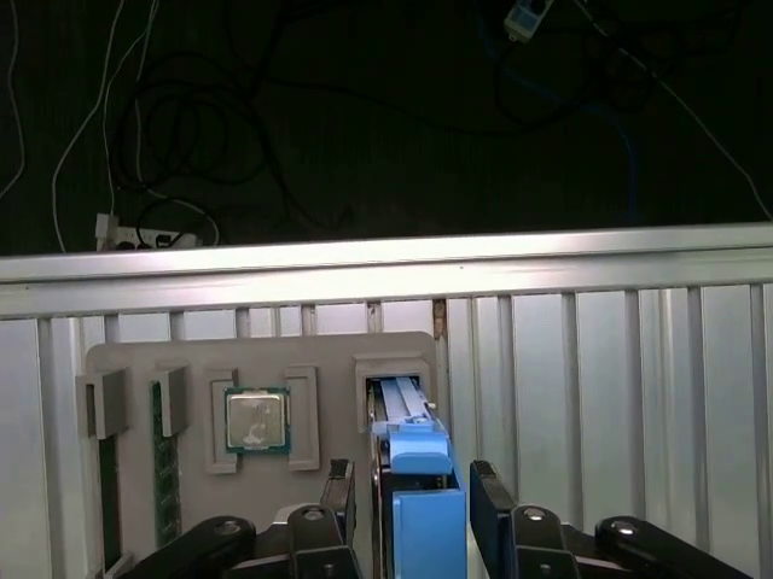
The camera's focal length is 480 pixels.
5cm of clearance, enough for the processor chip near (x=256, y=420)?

Yes

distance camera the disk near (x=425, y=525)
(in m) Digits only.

0.132

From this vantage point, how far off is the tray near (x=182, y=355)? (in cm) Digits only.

27.9

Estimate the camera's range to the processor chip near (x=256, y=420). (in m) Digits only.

0.269

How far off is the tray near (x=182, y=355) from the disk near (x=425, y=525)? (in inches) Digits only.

7.8

